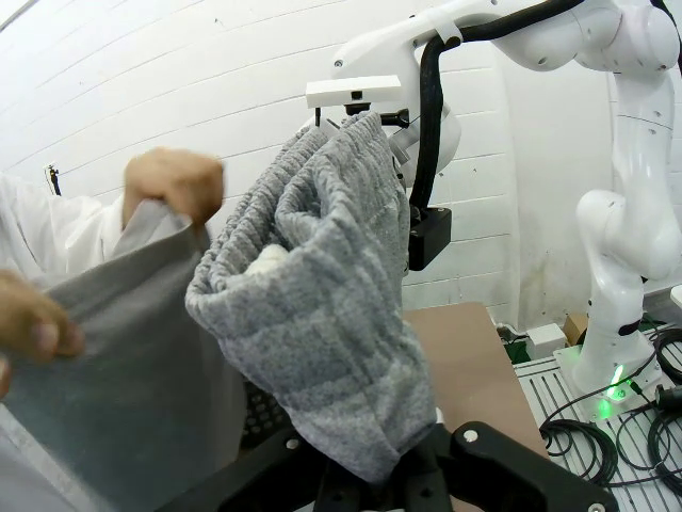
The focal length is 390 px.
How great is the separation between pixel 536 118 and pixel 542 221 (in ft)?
1.53

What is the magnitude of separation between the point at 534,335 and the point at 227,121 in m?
1.63

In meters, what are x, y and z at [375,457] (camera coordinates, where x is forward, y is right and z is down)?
(0.082, 0.008, 0.046)

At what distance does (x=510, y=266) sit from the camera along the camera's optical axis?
5.570 feet

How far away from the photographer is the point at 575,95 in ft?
4.47

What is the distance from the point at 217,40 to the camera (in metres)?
1.47

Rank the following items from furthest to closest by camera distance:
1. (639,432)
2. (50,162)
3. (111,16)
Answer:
(50,162) > (111,16) > (639,432)

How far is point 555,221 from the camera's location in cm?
158.6

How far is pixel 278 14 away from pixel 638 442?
1862 millimetres

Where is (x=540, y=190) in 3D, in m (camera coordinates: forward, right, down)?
(1.546, 0.900, -0.314)

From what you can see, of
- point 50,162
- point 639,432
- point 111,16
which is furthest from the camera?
point 50,162

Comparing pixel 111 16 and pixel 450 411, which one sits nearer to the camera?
pixel 450 411

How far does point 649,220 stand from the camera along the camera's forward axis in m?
0.45

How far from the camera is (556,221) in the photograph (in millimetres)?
1586

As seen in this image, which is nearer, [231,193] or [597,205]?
[597,205]

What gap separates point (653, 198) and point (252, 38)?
1596 millimetres

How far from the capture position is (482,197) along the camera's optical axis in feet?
5.28

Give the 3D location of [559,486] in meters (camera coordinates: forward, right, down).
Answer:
(0.066, 0.050, 0.051)

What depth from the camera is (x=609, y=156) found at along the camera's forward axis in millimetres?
1442

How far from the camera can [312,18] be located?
1.43 metres

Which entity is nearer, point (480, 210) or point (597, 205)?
point (597, 205)

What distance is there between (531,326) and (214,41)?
2.05m

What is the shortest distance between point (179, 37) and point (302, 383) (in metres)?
1.88
